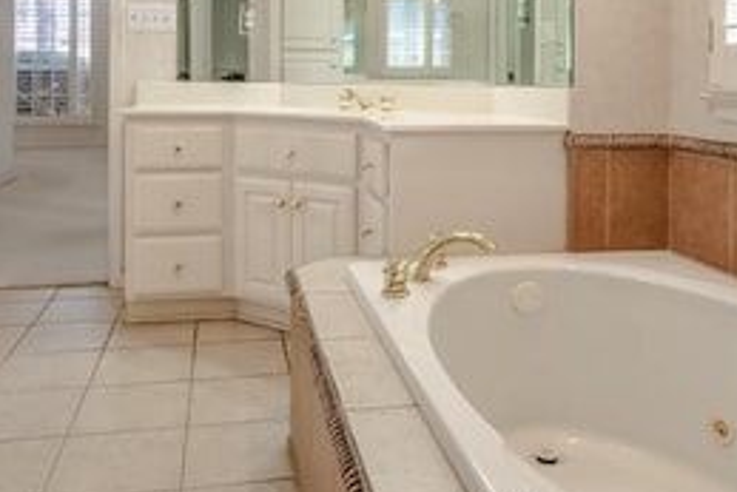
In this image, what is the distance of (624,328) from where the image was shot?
181 centimetres

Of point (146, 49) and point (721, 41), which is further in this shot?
point (146, 49)

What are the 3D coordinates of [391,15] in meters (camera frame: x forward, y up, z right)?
(3.08, 0.94, 0.09)

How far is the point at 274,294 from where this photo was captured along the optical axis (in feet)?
9.55

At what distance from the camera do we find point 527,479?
94cm

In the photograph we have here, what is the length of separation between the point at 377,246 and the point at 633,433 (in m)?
0.94

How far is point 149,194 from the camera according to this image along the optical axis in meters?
2.90

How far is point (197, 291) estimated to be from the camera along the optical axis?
3014 mm

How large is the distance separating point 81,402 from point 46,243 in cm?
224

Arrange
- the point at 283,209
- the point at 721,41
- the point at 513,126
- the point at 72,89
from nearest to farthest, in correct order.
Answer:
1. the point at 721,41
2. the point at 513,126
3. the point at 283,209
4. the point at 72,89

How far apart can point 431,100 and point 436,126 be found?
820mm

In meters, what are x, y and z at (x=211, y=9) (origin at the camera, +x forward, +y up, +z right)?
(3.29, 1.03, -0.68)

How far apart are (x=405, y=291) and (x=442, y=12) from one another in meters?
1.68

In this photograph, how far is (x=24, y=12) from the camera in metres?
8.10

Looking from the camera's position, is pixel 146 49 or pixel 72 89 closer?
pixel 146 49

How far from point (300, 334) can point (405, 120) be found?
0.91 metres

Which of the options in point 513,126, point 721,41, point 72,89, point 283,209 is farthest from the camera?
point 72,89

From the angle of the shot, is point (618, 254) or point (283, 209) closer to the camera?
point (618, 254)

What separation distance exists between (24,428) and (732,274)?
1.85 meters

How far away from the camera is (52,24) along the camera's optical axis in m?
8.18

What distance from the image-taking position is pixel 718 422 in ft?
5.38

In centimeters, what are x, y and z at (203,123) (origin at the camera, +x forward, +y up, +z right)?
(290, 47, -62)

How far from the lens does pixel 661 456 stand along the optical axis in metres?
1.74
